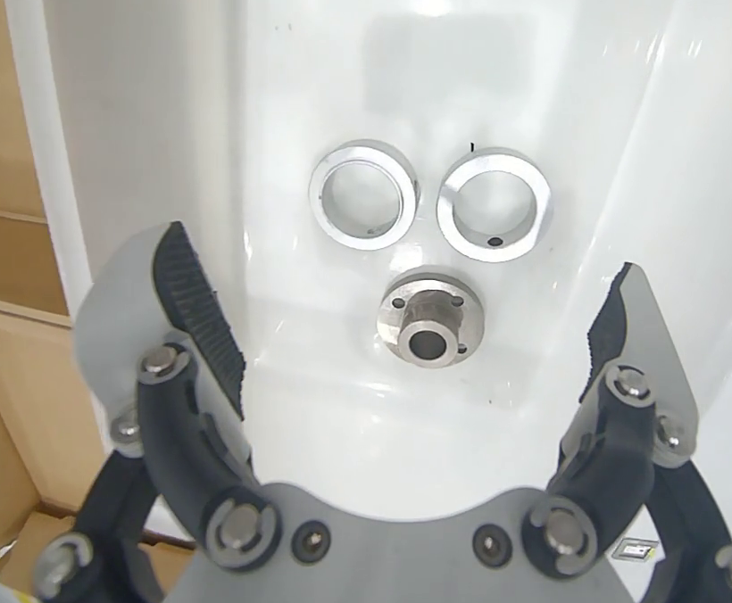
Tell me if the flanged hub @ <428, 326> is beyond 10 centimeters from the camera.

yes

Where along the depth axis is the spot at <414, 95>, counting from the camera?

It's 17.2 centimeters away.

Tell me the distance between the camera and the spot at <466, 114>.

17.2 centimeters, roughly.

